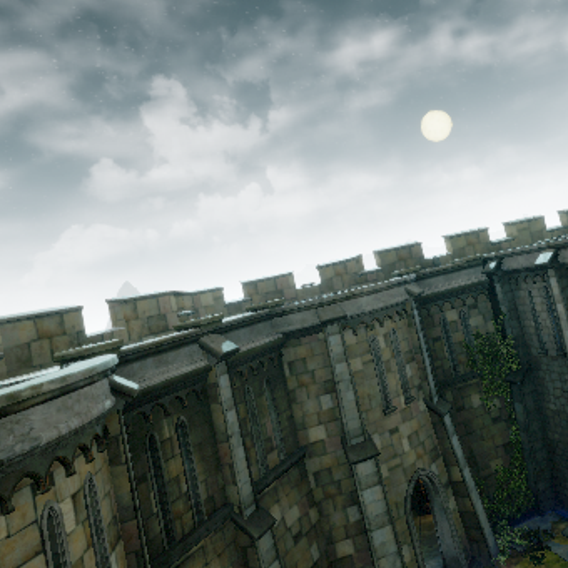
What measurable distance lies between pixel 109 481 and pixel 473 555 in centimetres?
1463

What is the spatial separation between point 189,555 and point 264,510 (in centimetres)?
230

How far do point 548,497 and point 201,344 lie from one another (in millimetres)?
15646

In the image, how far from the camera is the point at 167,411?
1342 cm

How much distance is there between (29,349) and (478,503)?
1545 cm

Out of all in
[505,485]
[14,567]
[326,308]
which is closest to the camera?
[14,567]

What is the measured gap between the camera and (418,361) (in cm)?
1958

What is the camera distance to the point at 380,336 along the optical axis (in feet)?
60.3

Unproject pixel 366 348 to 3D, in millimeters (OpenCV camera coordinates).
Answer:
(2887, 2101, 18080)

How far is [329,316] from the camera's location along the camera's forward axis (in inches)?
674

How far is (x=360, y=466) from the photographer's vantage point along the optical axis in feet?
56.2

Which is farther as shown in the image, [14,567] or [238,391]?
[238,391]

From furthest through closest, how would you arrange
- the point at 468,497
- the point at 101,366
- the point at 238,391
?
the point at 468,497 > the point at 238,391 > the point at 101,366

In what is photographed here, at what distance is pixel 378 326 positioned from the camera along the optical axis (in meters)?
18.4

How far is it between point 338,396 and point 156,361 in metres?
6.43

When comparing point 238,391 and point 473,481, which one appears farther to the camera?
point 473,481

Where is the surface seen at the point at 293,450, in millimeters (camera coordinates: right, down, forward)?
(433, 5076, 17385)

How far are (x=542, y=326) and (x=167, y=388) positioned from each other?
14.2 metres

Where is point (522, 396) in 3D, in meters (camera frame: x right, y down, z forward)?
(9.60, 4.48, 20.79)

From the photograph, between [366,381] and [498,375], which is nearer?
[366,381]

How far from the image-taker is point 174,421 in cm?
1366

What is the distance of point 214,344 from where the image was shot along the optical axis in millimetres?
14458

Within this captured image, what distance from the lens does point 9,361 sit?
47.5ft
